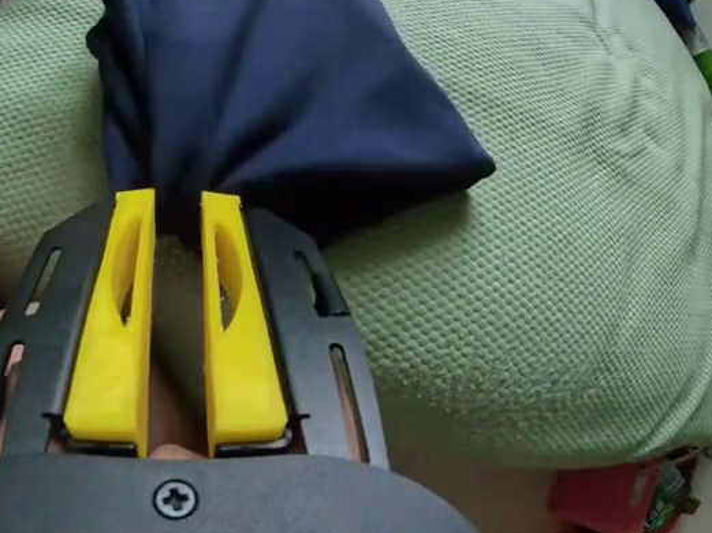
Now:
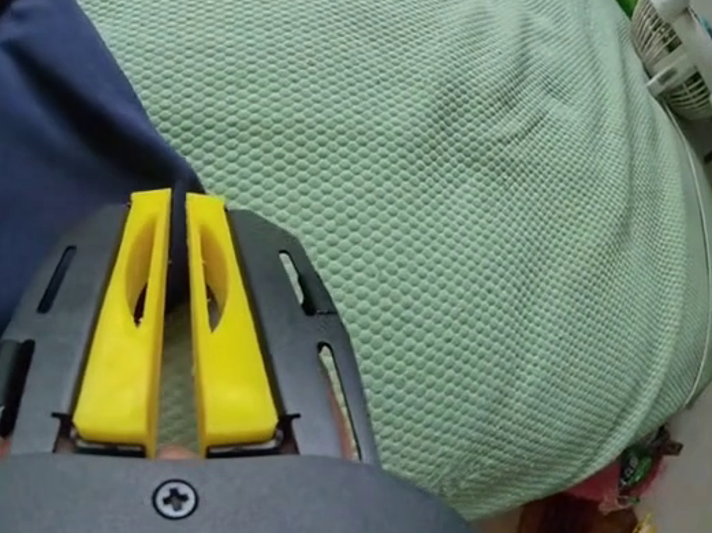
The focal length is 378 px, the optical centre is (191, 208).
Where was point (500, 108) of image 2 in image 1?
[618, 133]
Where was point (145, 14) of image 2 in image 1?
[400, 6]
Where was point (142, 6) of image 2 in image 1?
out of view
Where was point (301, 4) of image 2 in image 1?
[500, 28]
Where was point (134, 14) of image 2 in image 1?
[393, 3]
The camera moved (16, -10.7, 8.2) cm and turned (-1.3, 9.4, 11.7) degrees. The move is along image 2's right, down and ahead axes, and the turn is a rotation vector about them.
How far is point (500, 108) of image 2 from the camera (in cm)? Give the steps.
Same point in image 1: (618, 133)
Lens distortion: too large to triangulate
Estimated depth: about 26.9 cm
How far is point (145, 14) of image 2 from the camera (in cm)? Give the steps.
Same point in image 1: (400, 6)
Lens distortion: too large to triangulate
Estimated depth: about 28.9 cm
